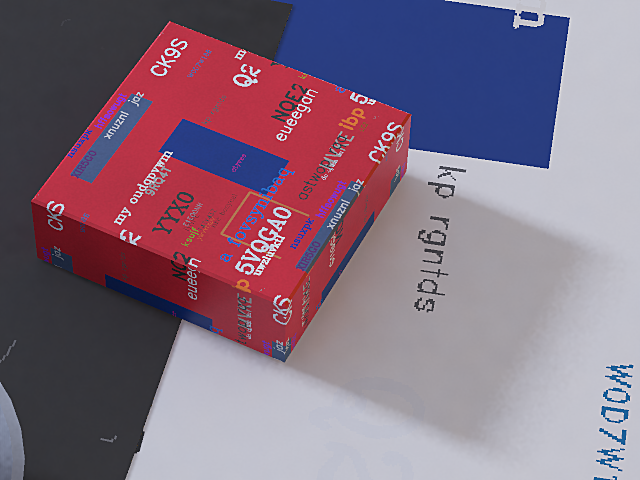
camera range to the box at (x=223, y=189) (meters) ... 0.648
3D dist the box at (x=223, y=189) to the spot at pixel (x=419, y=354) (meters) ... 0.074
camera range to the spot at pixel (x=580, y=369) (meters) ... 0.646
